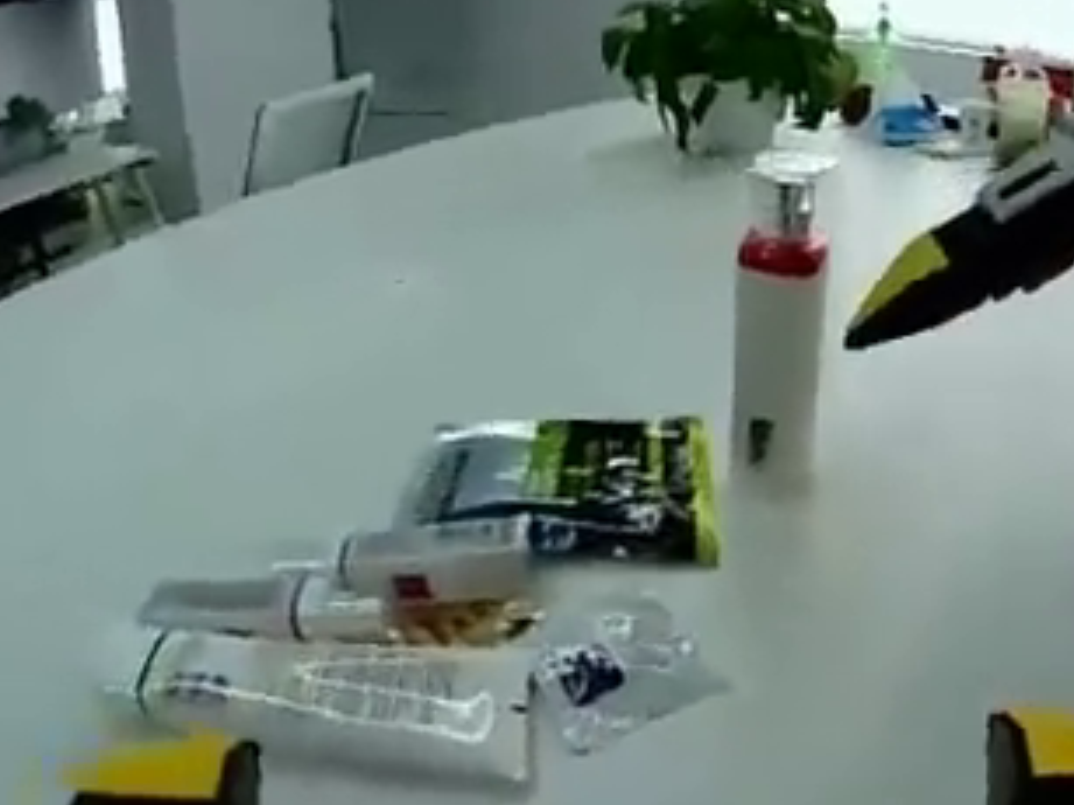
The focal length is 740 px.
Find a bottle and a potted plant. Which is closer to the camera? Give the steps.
Bottle: pixel (785, 250), depth ≈ 31.8 cm
Potted plant: pixel (736, 50), depth ≈ 94.5 cm
Compare the depths: 31.8 < 94.5
Answer: bottle
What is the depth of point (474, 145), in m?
1.284
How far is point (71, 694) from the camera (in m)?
0.250
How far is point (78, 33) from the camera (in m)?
4.022
